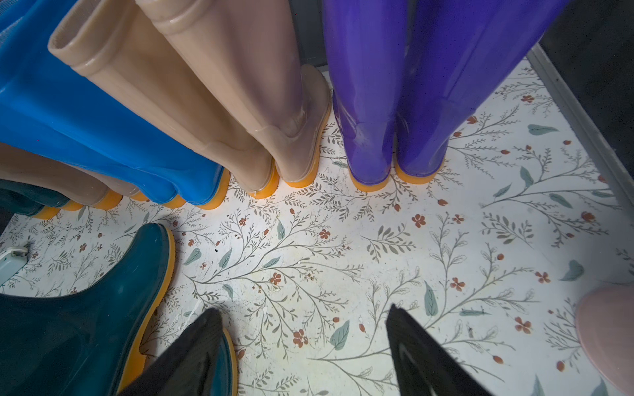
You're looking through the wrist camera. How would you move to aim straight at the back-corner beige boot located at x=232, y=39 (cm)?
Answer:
5.6 centimeters to the left; 11.0 centimeters up
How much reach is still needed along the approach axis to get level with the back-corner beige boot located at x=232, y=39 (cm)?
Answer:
Around 12.9 centimeters
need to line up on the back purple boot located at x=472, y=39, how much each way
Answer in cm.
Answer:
10.1 centimeters to the right; 10.7 centimeters up
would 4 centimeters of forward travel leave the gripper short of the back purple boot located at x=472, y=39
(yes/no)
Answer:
Yes
